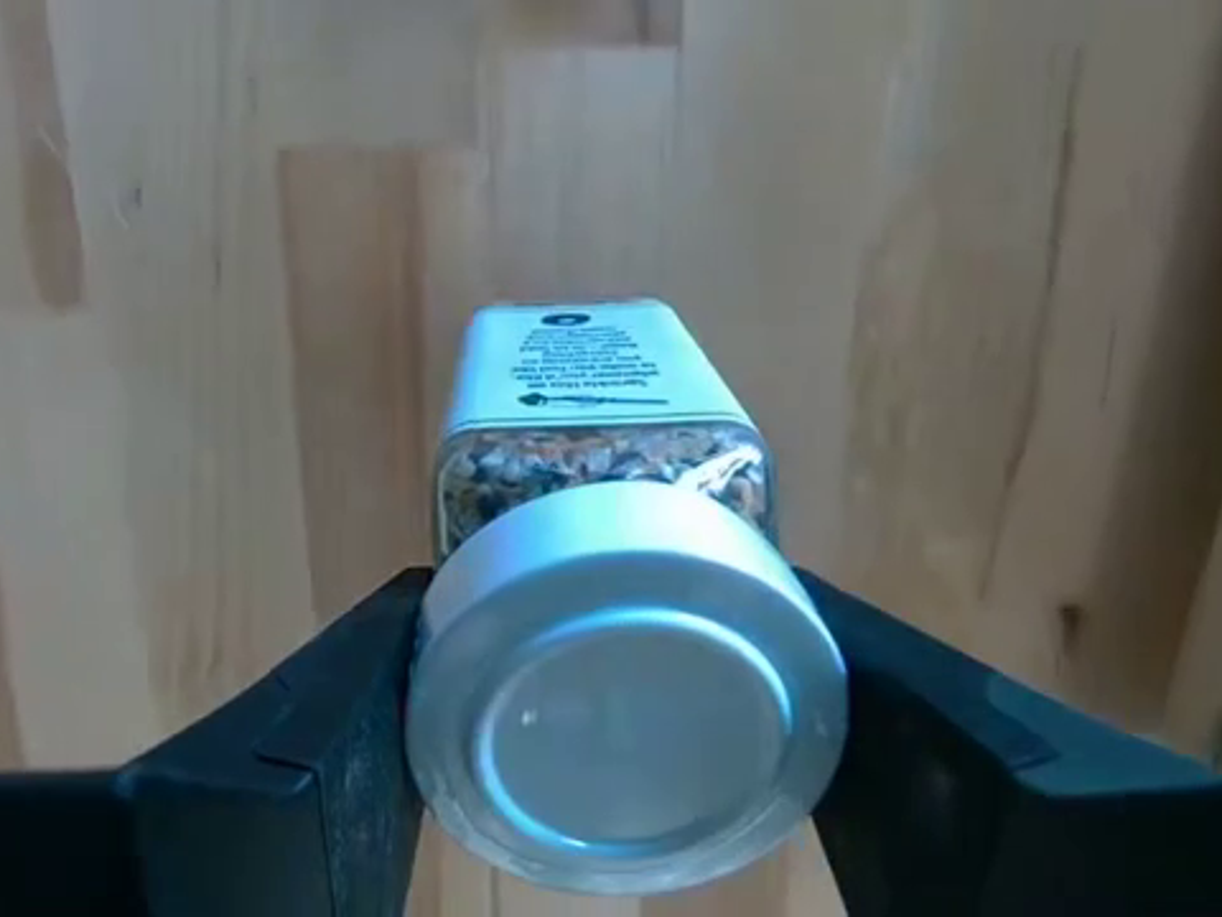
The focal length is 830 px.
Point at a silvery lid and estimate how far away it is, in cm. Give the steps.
Pixel: (630, 704)
Edge pixels: (413, 687), (843, 687)
Span in pixels = 843 - 413 = 430 px
Actual span ≈ 4.2 cm
Depth = focal length · actual span / span in pixels = 830 · 4.2 / 430 = 8.1 cm
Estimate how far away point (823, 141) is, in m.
0.18
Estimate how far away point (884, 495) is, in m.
0.21
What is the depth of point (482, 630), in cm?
7.8
